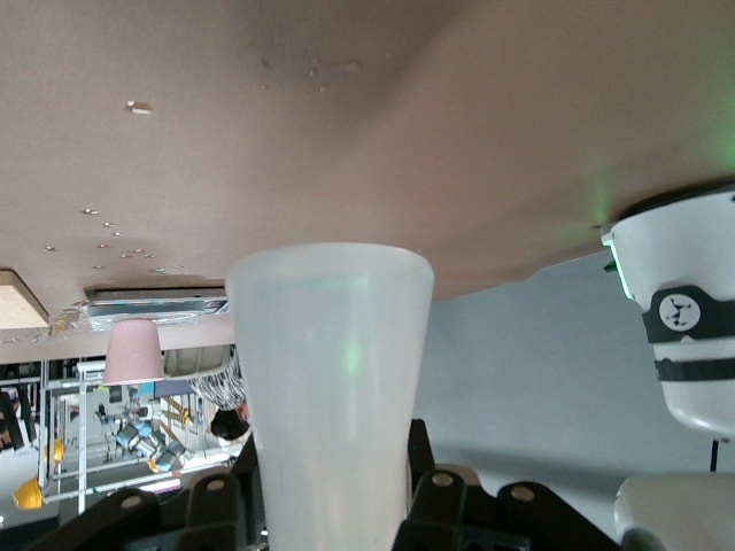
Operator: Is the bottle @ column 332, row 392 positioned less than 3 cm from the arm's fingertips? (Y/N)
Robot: N.
